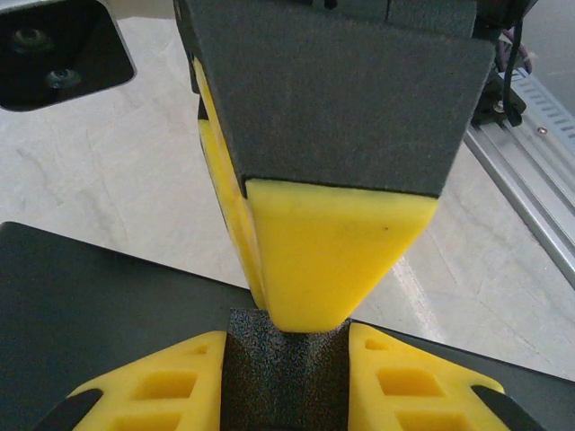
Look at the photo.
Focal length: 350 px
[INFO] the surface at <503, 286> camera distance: 11.7 inches
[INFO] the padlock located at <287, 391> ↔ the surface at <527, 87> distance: 19.7 inches
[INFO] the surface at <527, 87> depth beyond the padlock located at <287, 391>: 13.7 inches
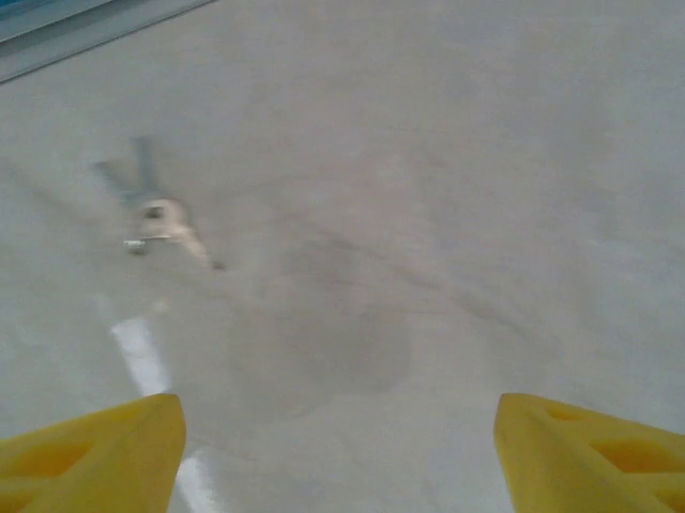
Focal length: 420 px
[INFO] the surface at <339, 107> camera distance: 7.2 inches
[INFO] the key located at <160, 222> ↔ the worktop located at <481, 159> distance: 5.6 inches
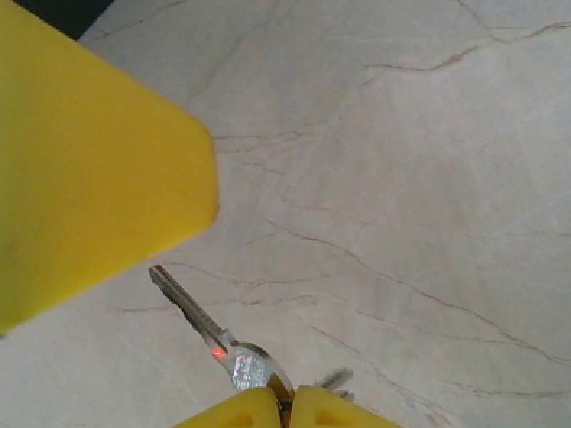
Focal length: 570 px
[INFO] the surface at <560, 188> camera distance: 5.2 inches
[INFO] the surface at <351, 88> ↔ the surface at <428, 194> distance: 1.4 inches
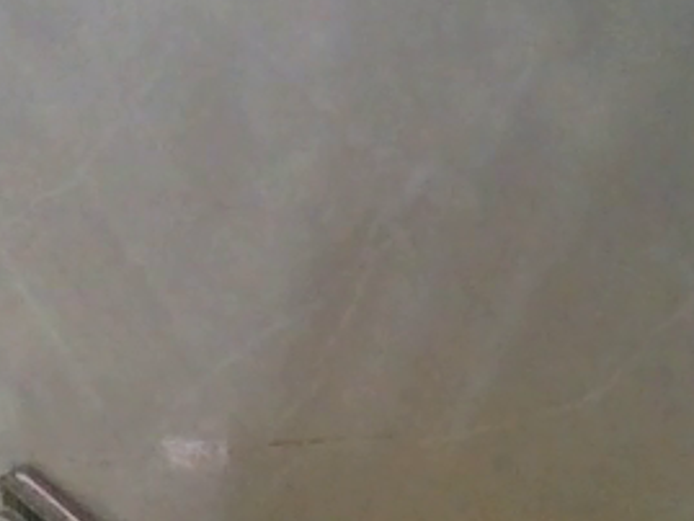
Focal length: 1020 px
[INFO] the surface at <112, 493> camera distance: 3.6 inches
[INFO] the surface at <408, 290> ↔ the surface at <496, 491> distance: 0.7 inches
